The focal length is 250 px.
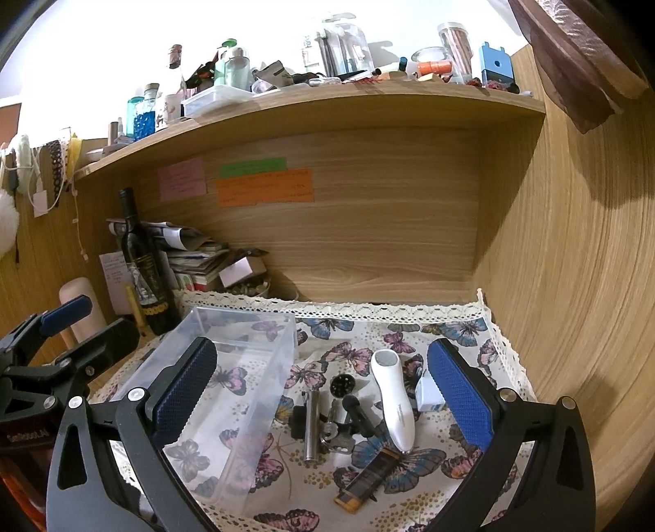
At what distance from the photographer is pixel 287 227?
19.50 inches

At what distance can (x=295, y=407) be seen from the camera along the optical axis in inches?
10.68

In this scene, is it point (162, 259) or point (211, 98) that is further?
point (162, 259)

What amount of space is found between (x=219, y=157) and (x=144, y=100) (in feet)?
0.698

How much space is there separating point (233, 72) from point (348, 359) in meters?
0.486

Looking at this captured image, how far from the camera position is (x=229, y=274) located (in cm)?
47.2

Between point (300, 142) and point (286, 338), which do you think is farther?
point (300, 142)

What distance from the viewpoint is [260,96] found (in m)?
0.212

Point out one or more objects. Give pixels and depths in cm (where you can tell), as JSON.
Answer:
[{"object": "clear plastic bin", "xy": [262, 327]}, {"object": "small white box", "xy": [428, 396], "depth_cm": 23.9}, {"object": "silver metal tube", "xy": [312, 426], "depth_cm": 23.7}, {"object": "wooden wall", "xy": [573, 287]}, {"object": "dark lighter", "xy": [370, 479], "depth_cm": 17.0}, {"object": "butterfly cloth", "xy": [442, 332], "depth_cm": 38.0}]

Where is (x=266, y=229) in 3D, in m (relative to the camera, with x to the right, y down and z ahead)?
(-0.112, -0.086, 0.505)

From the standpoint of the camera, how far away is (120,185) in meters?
0.447

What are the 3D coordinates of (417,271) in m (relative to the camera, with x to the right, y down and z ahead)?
(0.190, -0.001, 0.475)

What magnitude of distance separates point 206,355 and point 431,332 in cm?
37.4

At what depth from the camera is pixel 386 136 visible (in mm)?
388

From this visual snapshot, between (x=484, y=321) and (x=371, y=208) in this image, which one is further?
(x=371, y=208)

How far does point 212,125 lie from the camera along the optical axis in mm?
244

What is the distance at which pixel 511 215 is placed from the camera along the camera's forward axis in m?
0.279

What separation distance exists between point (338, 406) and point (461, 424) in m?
0.232
